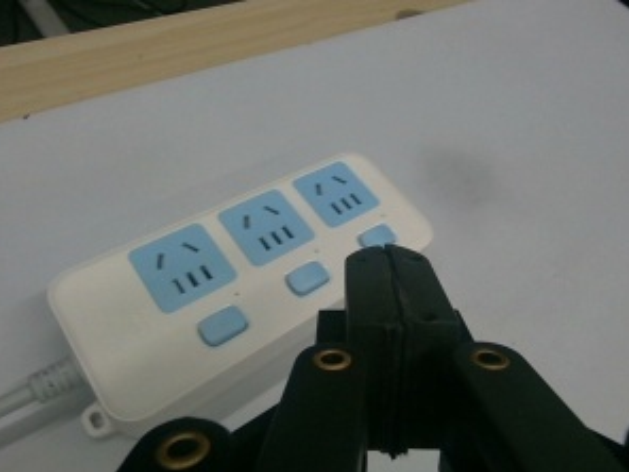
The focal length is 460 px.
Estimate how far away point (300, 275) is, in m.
0.202
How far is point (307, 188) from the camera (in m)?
0.232
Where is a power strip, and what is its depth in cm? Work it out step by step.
Location: (185, 311)
Edge pixels: (83, 370), (427, 221)
Size in pixels = sqrt((427 - 83)^2 + (370 - 221)^2) = 375 px
Real size: about 16.5 cm
Distance from the camera = focal length * real size / size in pixels = 460 * 16.5 / 375 = 20.2 cm
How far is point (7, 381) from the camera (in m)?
0.185
